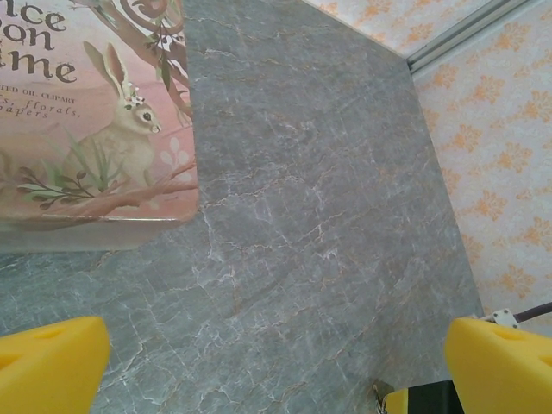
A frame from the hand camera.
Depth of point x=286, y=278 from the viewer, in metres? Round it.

0.32 m

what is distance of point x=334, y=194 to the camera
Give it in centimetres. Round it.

40 cm

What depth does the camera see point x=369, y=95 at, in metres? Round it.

0.54 m

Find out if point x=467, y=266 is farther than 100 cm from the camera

no

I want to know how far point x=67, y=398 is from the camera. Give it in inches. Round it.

3 in

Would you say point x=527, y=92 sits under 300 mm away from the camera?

no

